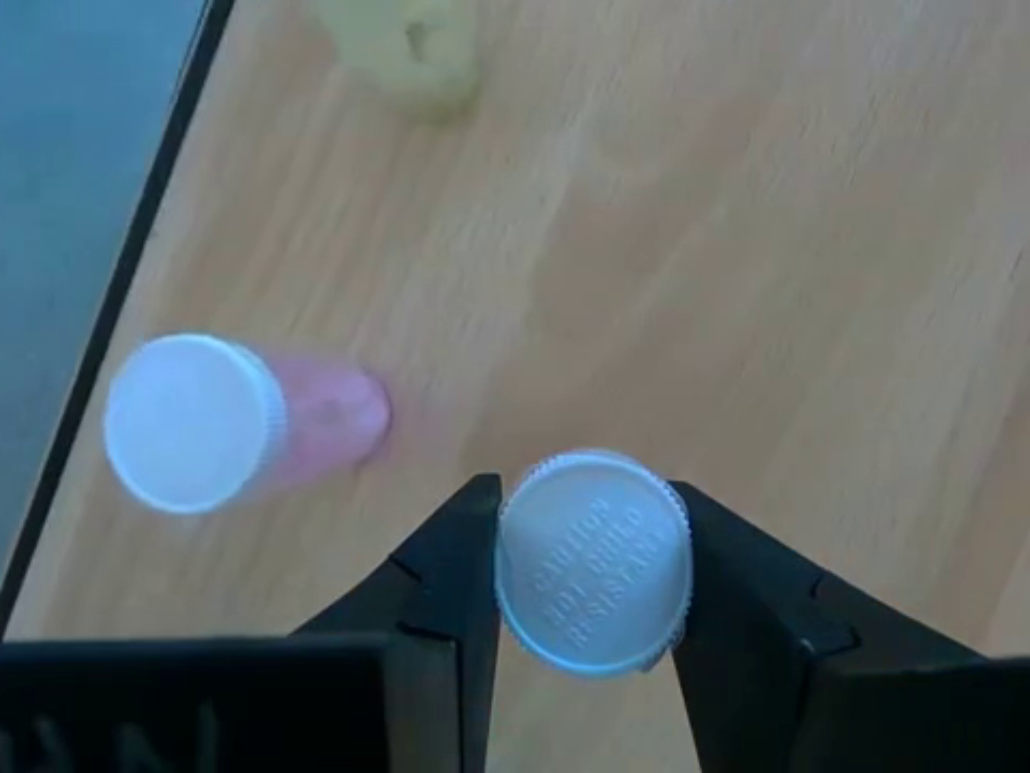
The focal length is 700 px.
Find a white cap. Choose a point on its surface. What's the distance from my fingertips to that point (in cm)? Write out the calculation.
Where the fingertips would meet: pixel (592, 514), depth ≈ 11.0 cm
White cap: pixel (591, 563), depth ≈ 8.7 cm
Ahead = object depth − fingertip depth = 8.7 − 11.0 = -2.3 cm
Right of the fingertips ≈ -0.2 cm
Down from the fingertips ≈ 0.2 cm
Straight-line distance = √(ahead² + right² + down²) = √((-2.3)² + (-0.2)² + 0.2²) = 2.3 cm
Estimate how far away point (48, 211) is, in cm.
109.2
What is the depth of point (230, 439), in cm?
10.1
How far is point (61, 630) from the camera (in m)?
0.170
